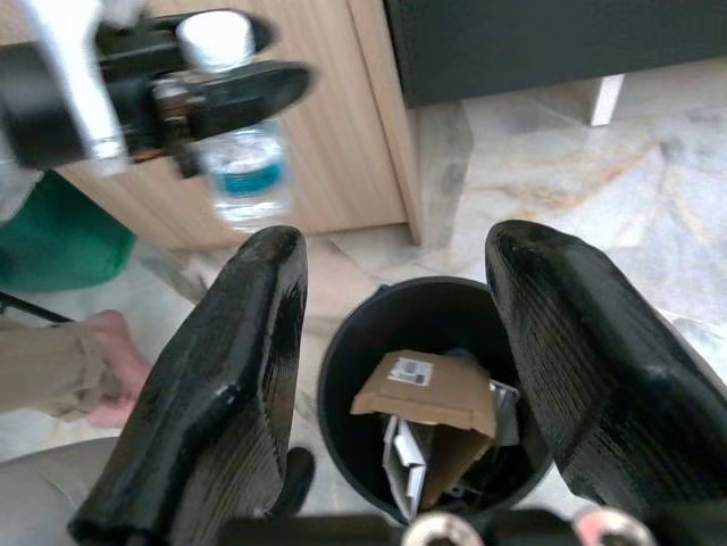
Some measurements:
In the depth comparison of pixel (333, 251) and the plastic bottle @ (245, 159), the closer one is the plastic bottle @ (245, 159).
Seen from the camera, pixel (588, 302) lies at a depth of 6.3 cm.
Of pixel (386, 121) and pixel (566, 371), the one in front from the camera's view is pixel (566, 371).
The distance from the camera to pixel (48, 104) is 15.7 cm.
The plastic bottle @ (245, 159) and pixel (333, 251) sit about 77.5 cm from each other.
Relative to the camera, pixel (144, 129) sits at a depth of 18.3 cm.
